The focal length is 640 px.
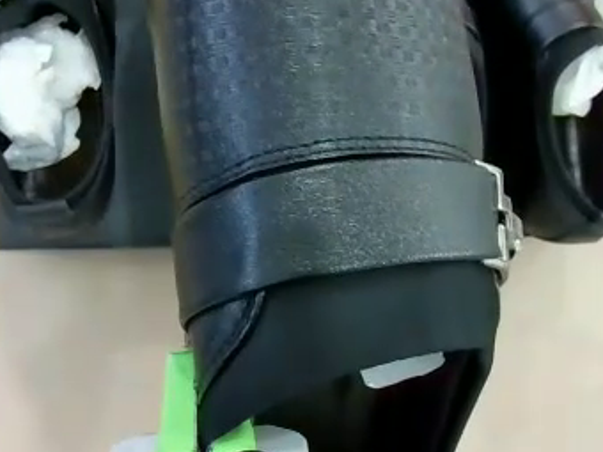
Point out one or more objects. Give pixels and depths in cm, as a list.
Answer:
- shoe (547,48): 35.1 cm

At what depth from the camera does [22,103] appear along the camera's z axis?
0.306m

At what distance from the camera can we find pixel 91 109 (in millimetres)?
338

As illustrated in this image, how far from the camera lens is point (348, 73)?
11.5cm

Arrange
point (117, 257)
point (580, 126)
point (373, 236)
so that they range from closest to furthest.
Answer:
1. point (373, 236)
2. point (580, 126)
3. point (117, 257)

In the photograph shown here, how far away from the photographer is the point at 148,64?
38.6cm

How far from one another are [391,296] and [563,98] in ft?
1.044

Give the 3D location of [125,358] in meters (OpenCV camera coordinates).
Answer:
(-0.123, 0.095, 0.436)

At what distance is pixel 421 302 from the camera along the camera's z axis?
11.4cm

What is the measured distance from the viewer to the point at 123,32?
379 mm

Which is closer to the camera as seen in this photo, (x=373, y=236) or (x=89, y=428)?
(x=373, y=236)

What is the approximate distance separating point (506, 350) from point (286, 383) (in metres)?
0.426

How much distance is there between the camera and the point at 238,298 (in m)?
0.115

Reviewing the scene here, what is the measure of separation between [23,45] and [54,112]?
40 mm

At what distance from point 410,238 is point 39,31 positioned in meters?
0.265

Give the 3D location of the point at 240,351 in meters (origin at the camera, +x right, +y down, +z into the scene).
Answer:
(-0.011, 0.023, 0.114)

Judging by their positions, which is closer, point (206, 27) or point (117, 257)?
point (206, 27)

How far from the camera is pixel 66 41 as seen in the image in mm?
311
